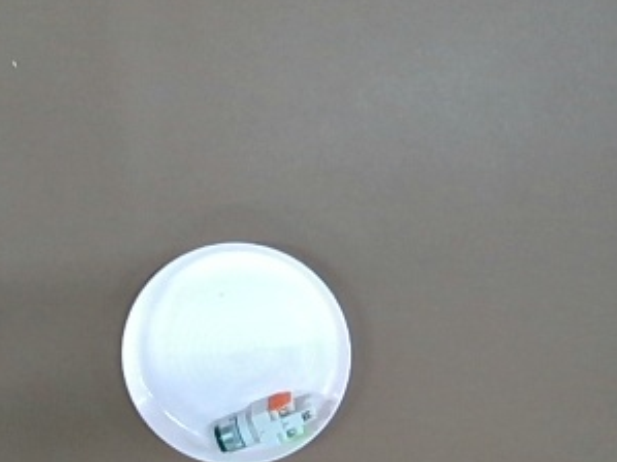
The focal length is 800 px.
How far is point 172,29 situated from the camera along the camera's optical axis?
635 mm

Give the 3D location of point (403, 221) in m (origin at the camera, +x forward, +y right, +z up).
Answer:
(0.651, 0.076, 0.007)

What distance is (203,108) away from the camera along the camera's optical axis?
2.101 ft

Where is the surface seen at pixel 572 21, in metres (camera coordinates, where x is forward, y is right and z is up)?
(0.642, 0.208, 0.164)

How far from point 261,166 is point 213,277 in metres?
0.098

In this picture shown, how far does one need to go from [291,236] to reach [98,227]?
0.157 meters

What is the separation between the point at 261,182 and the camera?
64.6 cm

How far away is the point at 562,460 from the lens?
0.669 m

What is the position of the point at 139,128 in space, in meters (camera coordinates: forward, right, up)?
(0.640, -0.136, 0.081)

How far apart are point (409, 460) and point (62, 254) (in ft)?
1.100

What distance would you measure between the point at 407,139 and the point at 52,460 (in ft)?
1.306

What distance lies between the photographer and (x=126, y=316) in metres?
0.652

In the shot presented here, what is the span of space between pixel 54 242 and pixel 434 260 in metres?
0.309

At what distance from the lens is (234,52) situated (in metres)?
0.637

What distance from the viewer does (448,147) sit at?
0.647 m

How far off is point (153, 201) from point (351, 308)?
18.3cm

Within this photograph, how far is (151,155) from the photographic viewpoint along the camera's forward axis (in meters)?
0.642

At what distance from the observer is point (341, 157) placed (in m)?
0.646
